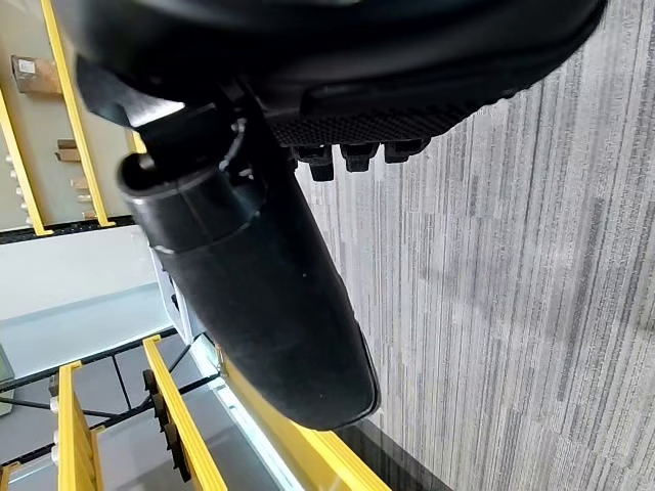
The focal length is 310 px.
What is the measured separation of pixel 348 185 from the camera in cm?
98.8

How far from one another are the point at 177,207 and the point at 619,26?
656 mm

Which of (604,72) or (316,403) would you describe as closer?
(316,403)

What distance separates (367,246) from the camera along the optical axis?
38.06 inches

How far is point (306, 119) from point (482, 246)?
2.258 ft

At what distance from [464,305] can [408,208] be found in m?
0.276

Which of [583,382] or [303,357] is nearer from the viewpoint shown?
[303,357]

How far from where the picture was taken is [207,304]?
0.073m

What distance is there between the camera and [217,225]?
6.3 cm

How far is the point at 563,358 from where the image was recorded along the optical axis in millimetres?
583

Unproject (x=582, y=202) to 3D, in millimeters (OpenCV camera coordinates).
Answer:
(420, -85, 510)

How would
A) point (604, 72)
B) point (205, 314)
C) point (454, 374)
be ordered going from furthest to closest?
point (454, 374) → point (604, 72) → point (205, 314)

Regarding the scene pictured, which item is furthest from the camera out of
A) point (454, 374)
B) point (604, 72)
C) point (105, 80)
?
point (454, 374)

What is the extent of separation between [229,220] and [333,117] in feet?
0.098

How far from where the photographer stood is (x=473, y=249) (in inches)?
26.94

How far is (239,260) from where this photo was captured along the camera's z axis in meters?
0.068

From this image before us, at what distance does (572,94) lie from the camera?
0.491 meters

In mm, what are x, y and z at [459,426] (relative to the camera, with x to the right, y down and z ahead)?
(345, 450, 811)

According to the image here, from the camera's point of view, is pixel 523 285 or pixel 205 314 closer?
pixel 205 314

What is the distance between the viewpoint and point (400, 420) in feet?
3.242

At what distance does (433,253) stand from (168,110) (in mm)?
776

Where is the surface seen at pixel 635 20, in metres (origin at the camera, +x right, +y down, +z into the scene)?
(0.425, -0.322, 0.414)
